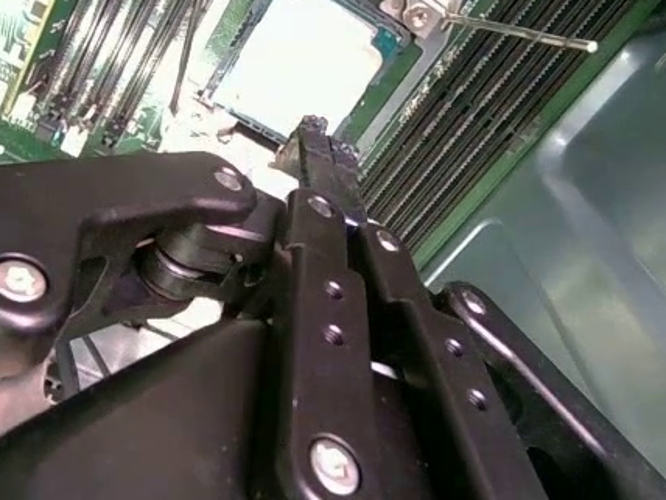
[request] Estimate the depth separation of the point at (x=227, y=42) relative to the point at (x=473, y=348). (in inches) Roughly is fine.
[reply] 4 inches.
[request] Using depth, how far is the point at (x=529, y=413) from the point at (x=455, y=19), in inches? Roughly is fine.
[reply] 5 inches.
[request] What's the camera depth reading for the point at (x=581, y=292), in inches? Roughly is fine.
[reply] 8 inches.
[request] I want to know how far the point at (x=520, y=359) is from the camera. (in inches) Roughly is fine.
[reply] 4 inches.
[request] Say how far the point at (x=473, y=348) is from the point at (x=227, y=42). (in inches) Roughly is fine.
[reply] 6 inches.
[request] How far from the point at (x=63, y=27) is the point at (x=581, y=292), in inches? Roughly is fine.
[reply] 7 inches.
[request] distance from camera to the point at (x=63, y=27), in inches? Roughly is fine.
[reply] 7 inches.
